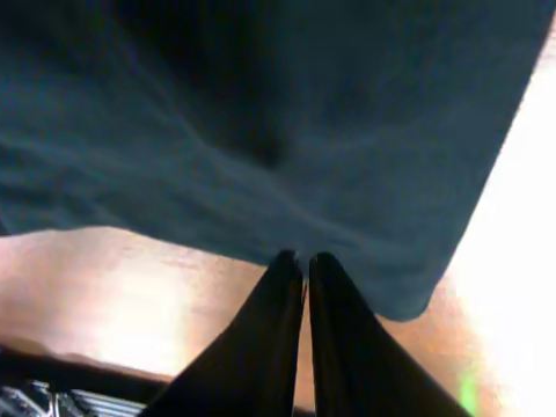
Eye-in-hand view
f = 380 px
<question>Distance of point <480, 29> from camera < 200 mm?</question>
<answer>yes</answer>
<question>distance camera point <51, 168>
(Unit: millimeters)</question>
<answer>174</answer>
<question>distance from camera to point <422, 90>? (Unit: millimeters)</question>
<answer>115</answer>
<question>Estimate the distance between the camera and point <489, 117>. (Unit: millimeters)</question>
<answer>116</answer>
